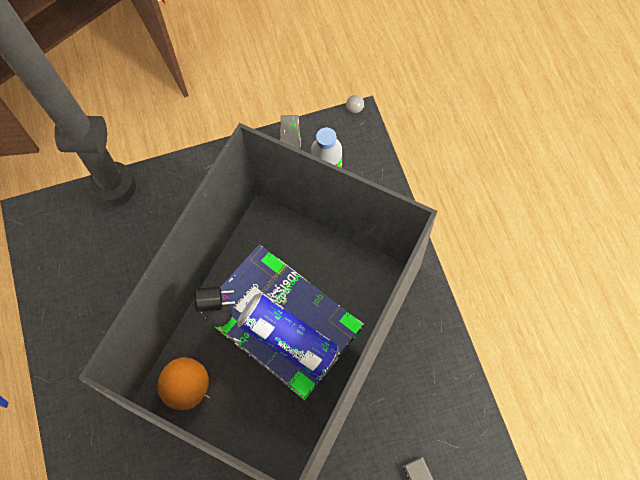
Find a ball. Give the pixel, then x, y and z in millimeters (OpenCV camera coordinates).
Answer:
(219, 316), at (-137, 104, 1019)

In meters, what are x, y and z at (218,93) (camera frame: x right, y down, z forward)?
(-0.307, -0.443, 2.263)

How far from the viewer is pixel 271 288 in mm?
1072

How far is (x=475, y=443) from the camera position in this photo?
42.79 inches

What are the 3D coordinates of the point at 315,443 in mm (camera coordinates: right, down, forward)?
(-7, 296, 1088)

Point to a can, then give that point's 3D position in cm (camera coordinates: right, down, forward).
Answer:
(288, 336), at (-4.1, 12.5, 97.1)

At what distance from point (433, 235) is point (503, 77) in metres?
0.57

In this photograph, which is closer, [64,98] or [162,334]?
[64,98]

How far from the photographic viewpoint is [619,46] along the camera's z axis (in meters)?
2.30

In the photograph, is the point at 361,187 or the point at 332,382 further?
the point at 332,382

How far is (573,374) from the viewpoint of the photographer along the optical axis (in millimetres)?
1927

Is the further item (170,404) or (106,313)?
(106,313)

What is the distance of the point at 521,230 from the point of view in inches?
81.85

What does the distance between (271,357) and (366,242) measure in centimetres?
26.3

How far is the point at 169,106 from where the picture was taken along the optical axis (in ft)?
7.38

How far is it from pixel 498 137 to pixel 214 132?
83.4 cm

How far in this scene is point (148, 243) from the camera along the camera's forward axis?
1213 millimetres

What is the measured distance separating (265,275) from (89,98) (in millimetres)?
1420

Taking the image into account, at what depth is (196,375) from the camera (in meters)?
1.06
